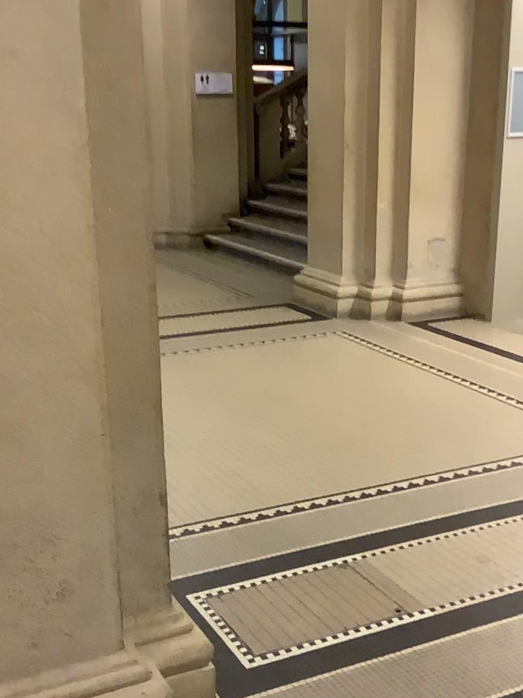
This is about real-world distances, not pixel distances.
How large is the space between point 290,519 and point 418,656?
1023mm

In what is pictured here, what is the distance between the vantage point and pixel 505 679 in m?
2.65

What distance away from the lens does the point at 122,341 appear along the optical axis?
7.54 feet

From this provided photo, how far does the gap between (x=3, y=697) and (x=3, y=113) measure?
128cm

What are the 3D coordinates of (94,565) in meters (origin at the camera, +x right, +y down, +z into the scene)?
(-0.39, 0.51, 2.27)

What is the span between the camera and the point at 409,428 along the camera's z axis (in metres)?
4.73

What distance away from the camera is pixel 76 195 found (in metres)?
2.14

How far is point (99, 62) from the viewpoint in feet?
7.09

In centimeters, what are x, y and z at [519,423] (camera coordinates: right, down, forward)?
(128, 37, 477)

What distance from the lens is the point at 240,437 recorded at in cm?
463

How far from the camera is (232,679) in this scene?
267 cm

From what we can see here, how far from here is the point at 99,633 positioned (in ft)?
7.57

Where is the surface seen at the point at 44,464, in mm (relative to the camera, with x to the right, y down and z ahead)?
(-481, 258, 2161)

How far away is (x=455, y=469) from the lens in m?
4.23
